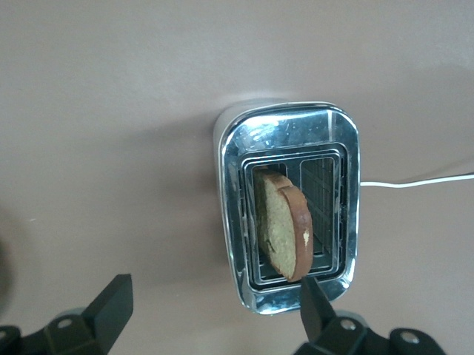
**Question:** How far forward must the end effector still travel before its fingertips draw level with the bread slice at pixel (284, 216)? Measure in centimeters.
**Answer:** 11.6

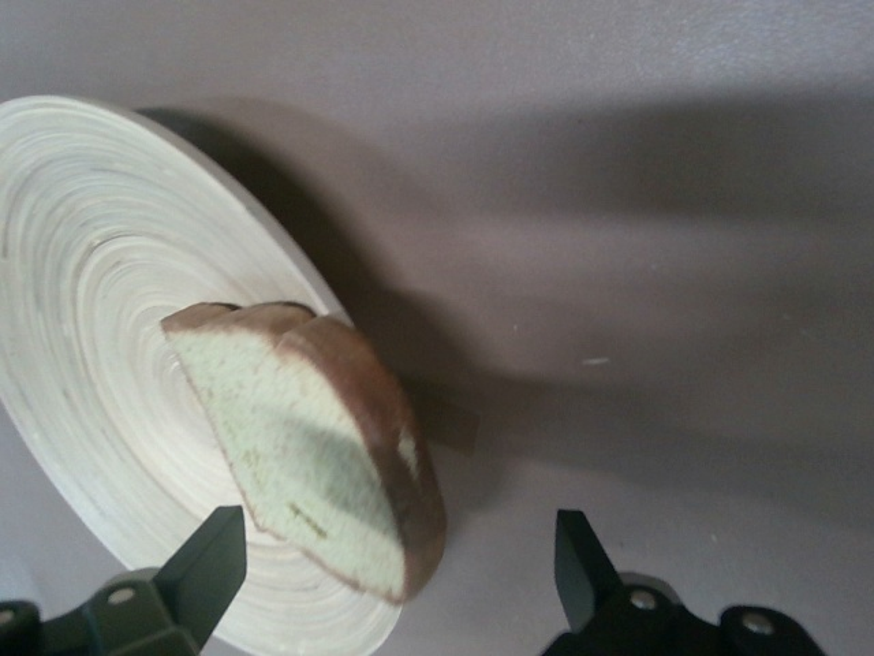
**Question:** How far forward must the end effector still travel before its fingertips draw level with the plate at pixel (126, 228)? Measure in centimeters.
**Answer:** 8.6

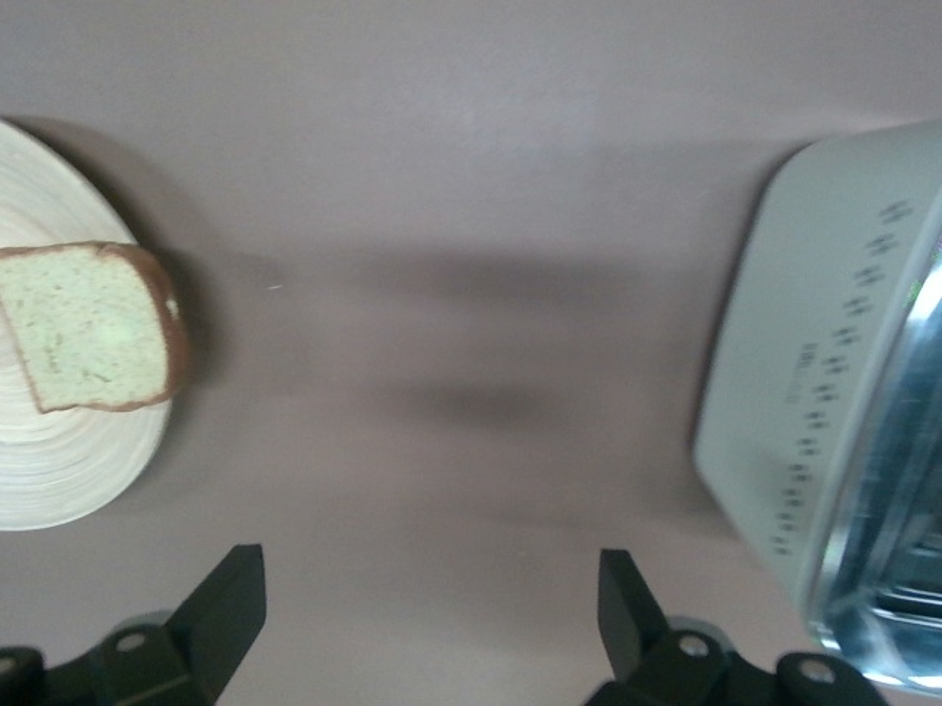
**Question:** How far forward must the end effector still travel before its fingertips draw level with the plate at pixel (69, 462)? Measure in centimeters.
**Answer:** 25.7

